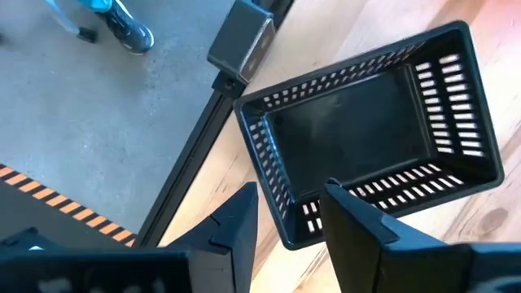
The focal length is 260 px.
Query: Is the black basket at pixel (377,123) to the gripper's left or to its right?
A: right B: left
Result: A
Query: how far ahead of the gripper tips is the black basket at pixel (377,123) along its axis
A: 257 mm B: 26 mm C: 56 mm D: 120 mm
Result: D
